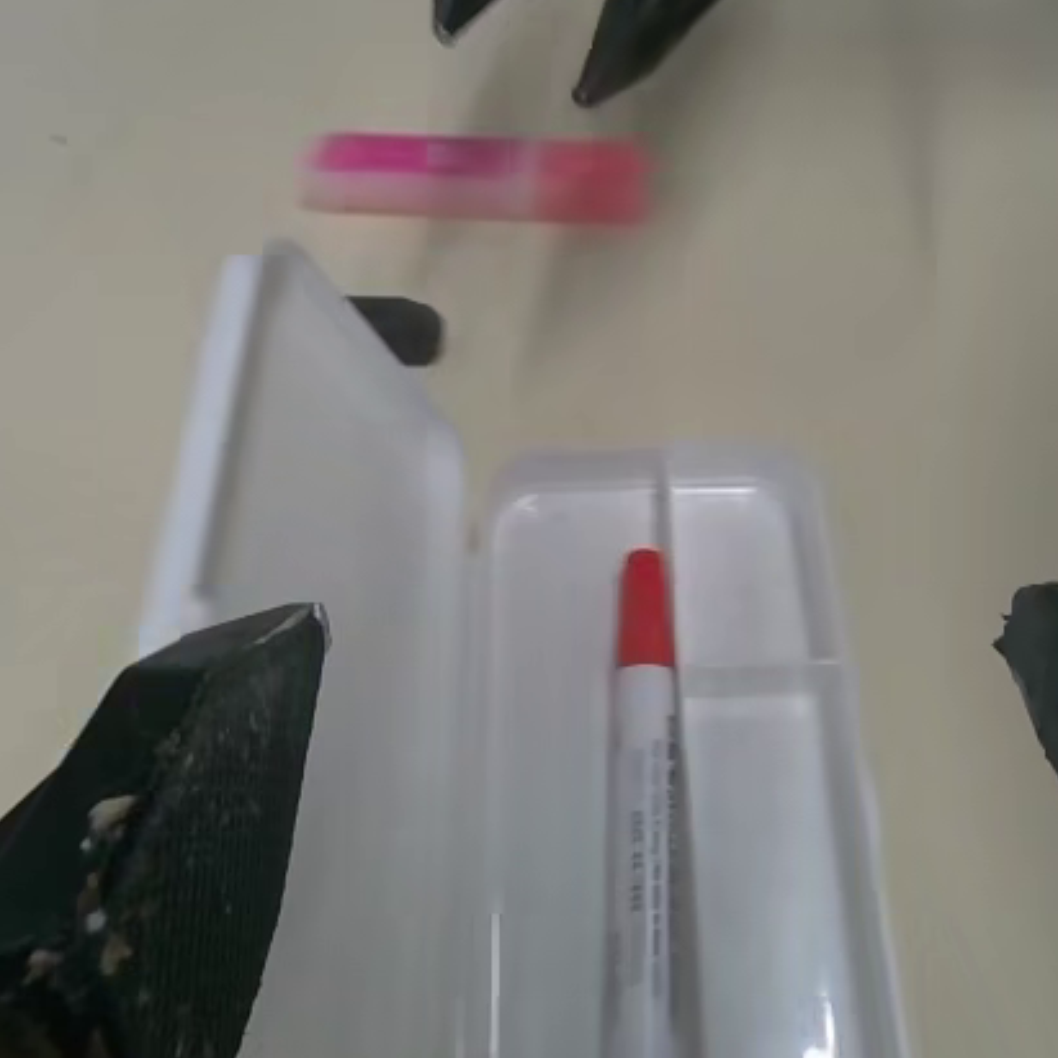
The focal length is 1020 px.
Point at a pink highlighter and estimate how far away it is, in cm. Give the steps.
Position in the image: (413, 176)
Opposite edges: (304, 172), (646, 184)
Apparent size = √((646 − 304)² + (184 − 172)²) = 342 px
Real size ≈ 11.3 cm
Distance from the camera = focal length × real size ÷ apparent size = 1020 × 11.3 ÷ 342 = 33.7 cm
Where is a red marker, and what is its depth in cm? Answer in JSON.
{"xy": [639, 1051], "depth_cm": 20.1}
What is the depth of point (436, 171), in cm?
31.9
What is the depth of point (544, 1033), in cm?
20.3
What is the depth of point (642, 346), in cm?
28.8
